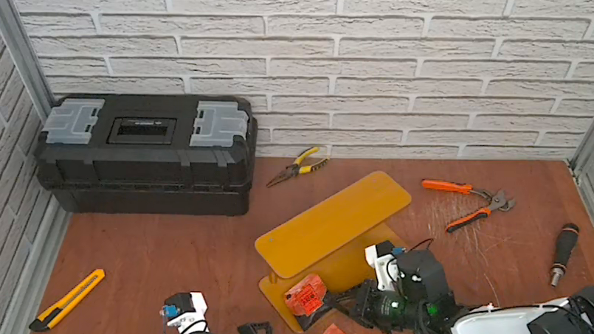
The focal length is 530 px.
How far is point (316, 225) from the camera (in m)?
0.945
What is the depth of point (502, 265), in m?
1.059
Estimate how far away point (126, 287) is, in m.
1.020
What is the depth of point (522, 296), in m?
1.015
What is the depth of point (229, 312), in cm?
98.8
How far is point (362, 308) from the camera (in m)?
0.832
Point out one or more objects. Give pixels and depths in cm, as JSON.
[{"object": "black plastic toolbox", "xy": [184, 155], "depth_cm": 99.8}, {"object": "yellow black pliers", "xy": [284, 175], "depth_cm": 119.8}, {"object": "yellow utility knife", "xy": [68, 298], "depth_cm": 98.5}, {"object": "black orange screwdriver handle", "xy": [569, 234], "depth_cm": 108.0}, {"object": "orange black pliers", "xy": [498, 202], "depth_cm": 114.5}]
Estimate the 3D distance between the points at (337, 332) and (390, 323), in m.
0.147
